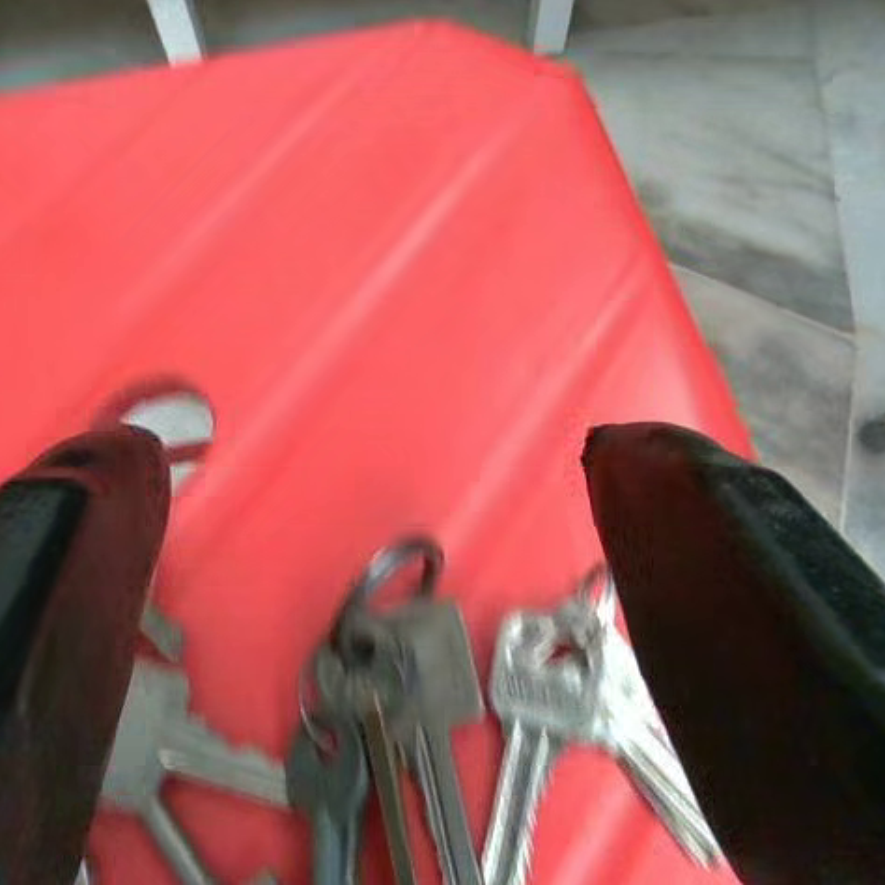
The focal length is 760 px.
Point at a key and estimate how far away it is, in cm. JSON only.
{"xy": [327, 777], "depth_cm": 12.2}
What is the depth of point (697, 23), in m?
0.859
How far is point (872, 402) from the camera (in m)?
0.639
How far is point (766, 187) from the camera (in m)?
0.752
